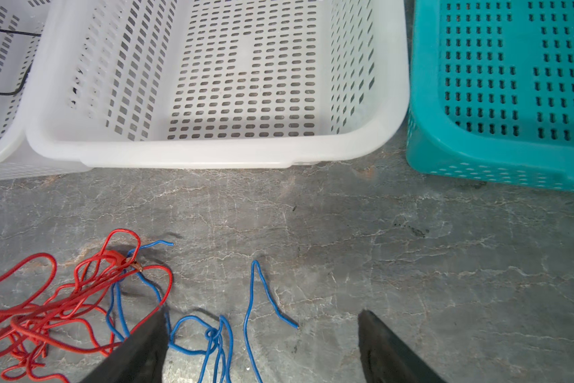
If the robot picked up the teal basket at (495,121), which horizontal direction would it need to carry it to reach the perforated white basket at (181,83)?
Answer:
left
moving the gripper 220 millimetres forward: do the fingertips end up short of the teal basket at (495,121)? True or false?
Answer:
False.
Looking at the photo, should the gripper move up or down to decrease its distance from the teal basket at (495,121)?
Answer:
up
